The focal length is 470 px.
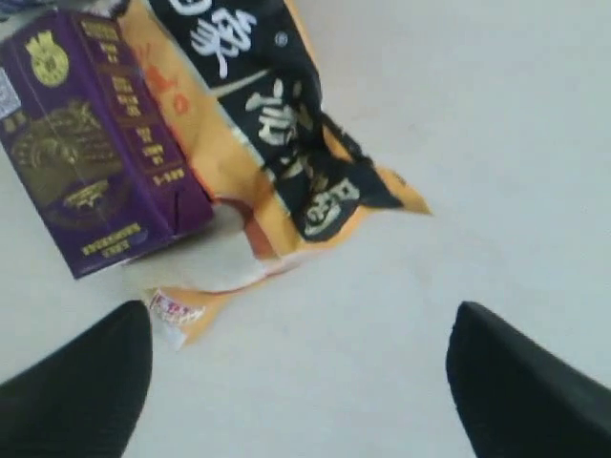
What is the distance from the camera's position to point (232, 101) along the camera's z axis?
7.11 inches

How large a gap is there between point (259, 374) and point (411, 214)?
109mm

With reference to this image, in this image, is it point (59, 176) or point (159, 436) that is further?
point (159, 436)

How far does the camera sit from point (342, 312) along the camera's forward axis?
0.705 ft

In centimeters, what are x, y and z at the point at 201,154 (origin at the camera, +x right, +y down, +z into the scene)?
(-4.0, -2.1, 18.5)

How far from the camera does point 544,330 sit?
7.36 inches

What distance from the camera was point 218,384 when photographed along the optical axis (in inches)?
9.48

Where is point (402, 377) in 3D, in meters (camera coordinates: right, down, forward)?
(0.043, 0.074, 0.208)

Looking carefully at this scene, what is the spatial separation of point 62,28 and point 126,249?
8.0 cm

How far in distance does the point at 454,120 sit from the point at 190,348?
0.558 ft

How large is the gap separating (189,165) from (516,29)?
137mm

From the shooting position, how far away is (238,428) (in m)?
0.240

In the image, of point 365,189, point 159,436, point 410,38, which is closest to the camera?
point 365,189

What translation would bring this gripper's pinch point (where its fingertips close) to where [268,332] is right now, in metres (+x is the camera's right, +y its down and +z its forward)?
(-0.017, 0.028, 0.108)

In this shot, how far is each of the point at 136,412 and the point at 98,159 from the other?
0.093m

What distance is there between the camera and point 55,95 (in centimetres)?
16.8

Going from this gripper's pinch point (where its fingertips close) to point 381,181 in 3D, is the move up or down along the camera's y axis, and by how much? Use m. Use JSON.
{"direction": "up", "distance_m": 0.042}

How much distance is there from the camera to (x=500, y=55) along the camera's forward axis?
18.5 cm

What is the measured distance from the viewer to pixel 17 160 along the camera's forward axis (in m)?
0.177

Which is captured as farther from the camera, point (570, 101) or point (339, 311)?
point (339, 311)

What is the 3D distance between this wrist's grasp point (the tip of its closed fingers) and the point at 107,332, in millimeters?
47

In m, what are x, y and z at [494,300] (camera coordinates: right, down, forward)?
(0.077, 0.037, 0.193)

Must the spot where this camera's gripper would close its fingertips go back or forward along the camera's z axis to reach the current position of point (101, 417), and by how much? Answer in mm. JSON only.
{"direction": "back", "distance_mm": 29}

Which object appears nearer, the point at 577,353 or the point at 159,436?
the point at 577,353

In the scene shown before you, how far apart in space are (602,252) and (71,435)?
0.182m

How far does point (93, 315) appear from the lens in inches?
10.44

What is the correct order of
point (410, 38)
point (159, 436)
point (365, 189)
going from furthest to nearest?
point (159, 436) → point (410, 38) → point (365, 189)
